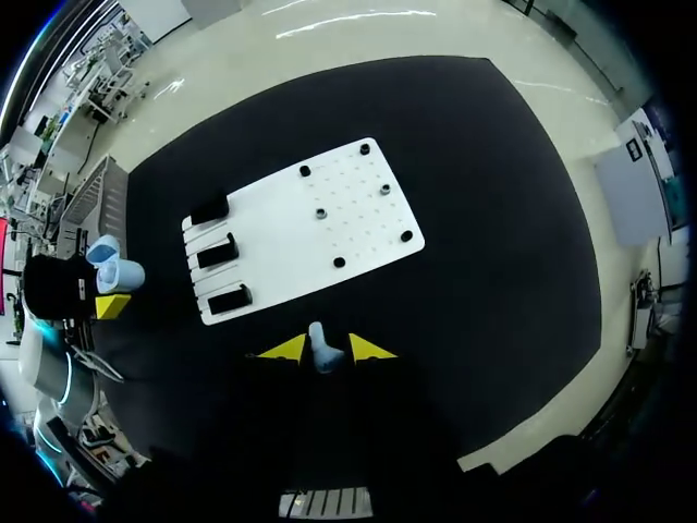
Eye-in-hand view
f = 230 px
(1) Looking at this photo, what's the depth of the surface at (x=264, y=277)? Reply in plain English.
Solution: The surface at (x=264, y=277) sits 0.262 m from the camera.
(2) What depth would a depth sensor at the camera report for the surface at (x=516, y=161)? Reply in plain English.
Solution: The surface at (x=516, y=161) lies at roughly 0.254 m from the camera.
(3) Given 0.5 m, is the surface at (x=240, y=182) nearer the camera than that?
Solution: Yep.
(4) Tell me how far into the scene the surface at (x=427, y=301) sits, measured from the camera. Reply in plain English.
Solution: In this image, the depth of the surface at (x=427, y=301) is roughly 0.243 m.
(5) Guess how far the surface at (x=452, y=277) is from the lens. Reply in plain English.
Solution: From where the picture was taken, the surface at (x=452, y=277) is about 0.244 m away.
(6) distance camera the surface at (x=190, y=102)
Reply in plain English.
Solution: The depth at the surface at (x=190, y=102) is 0.338 m.
